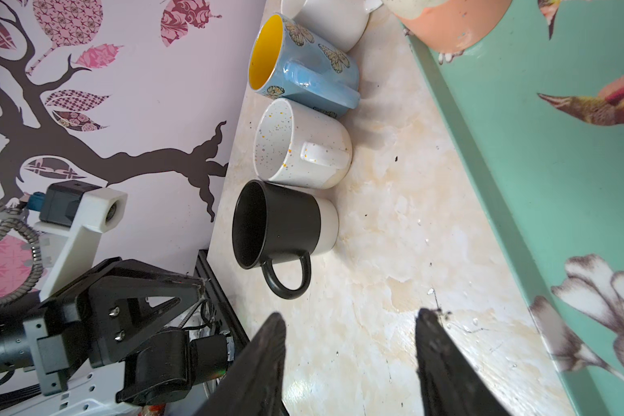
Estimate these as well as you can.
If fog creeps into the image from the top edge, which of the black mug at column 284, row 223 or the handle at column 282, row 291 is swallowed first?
the black mug
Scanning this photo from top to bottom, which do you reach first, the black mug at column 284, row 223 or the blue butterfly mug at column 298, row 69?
the blue butterfly mug
